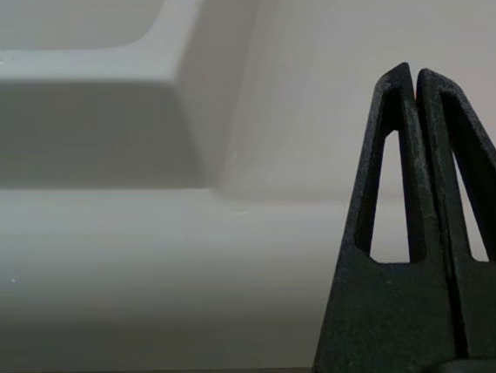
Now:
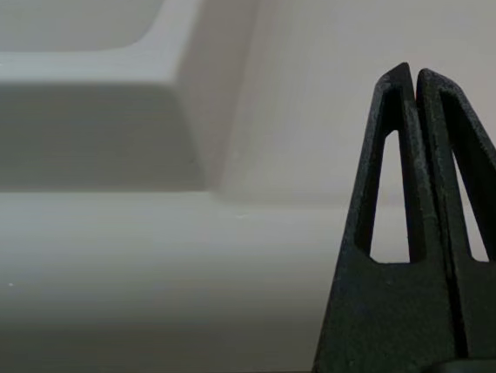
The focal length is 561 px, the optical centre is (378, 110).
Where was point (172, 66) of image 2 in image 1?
[173, 64]
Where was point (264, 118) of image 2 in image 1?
[264, 117]
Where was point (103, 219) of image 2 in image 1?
[105, 215]
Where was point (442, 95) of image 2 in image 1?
on the gripper
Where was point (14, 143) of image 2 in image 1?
[17, 140]
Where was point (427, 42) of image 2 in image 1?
[426, 41]
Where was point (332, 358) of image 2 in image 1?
on the gripper
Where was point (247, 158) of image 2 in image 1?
[247, 155]
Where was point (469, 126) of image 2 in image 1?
on the gripper
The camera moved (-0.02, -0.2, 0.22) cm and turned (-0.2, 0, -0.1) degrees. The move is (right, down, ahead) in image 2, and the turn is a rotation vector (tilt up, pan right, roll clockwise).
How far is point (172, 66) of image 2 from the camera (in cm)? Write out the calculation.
Match in image 1: (173, 64)
Lens distortion: small
Without the rotation = (173, 64) rotated by (0.2, 0, 0.1) degrees = (173, 62)
Shift in y = 62 - 66 = -4 px, too small to triangulate
Depth by eye ≈ 20.0 cm
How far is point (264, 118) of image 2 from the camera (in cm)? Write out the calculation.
Match in image 1: (264, 117)
Lens distortion: small
Without the rotation = (264, 117) rotated by (0.2, 0, 0.1) degrees = (264, 115)
Shift in y = 115 - 118 = -3 px, too small to triangulate
Depth by eye ≈ 26.6 cm
